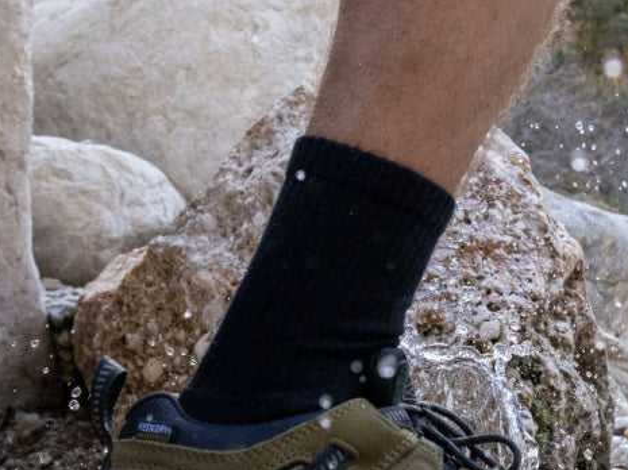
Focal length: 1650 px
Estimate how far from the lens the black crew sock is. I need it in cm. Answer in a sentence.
The black crew sock is at a depth of 74.5 centimetres.
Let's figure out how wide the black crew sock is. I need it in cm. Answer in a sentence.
The physical width of the black crew sock comes out to 7.6 centimetres.
